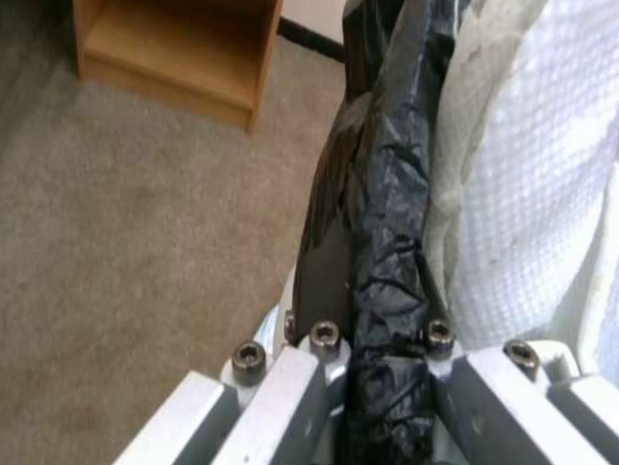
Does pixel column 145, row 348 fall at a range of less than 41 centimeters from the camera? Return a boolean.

false

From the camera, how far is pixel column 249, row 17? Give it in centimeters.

It's roughly 107.4 centimeters from the lens.

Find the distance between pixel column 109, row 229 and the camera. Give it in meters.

Roughly 0.719 meters.

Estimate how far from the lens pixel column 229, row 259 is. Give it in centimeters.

Roughly 78.4 centimeters.

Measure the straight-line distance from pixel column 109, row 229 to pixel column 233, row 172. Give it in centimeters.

28.1 centimeters or so.

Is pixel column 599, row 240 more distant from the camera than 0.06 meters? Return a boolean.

true

